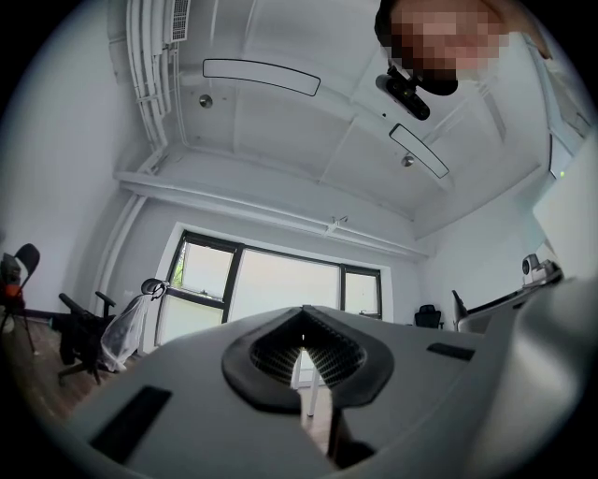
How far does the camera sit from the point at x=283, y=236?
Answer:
Around 1.93 metres.
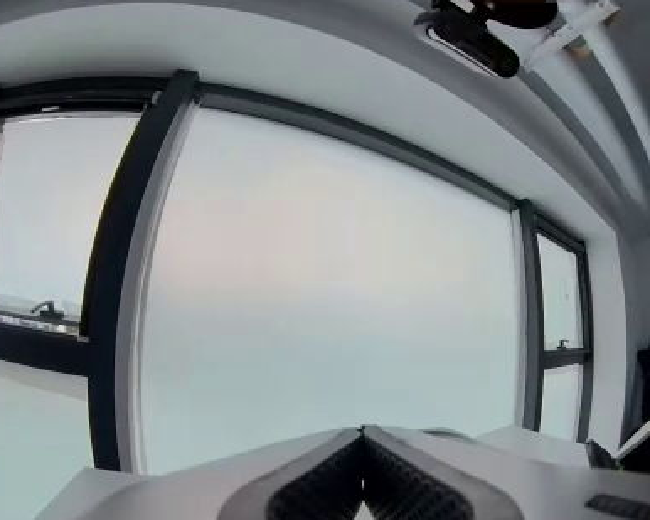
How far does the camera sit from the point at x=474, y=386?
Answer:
Around 0.86 metres.
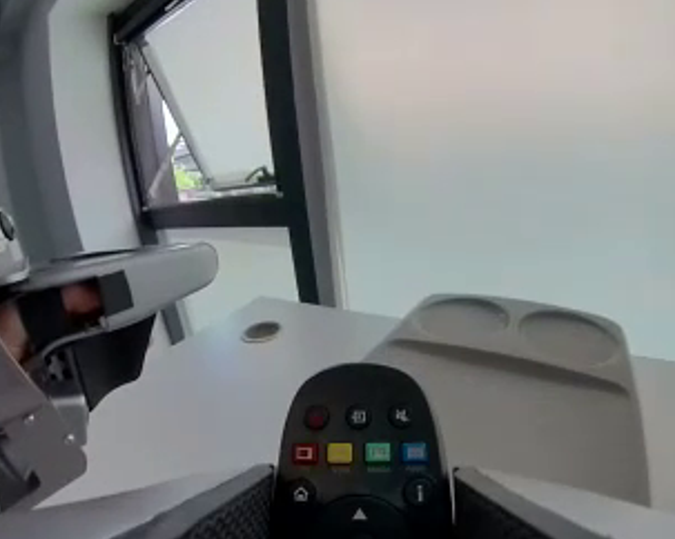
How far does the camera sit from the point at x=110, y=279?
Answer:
Around 0.14 metres.
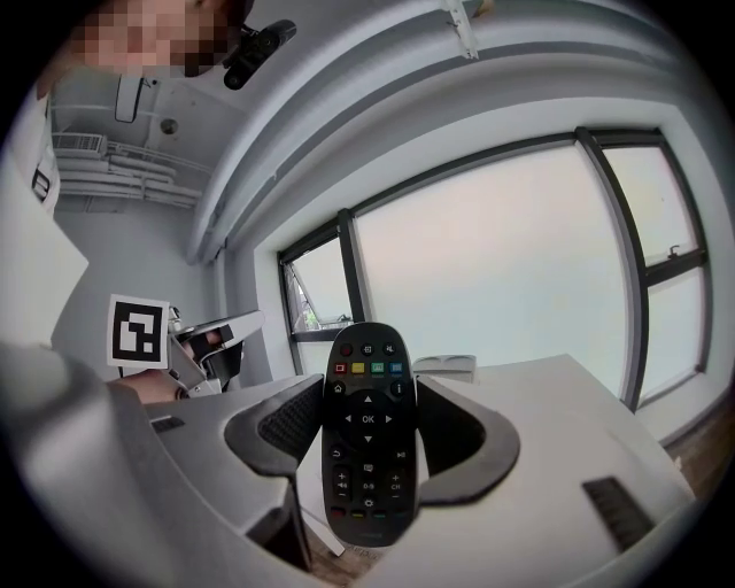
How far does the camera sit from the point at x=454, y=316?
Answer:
Around 0.90 metres.
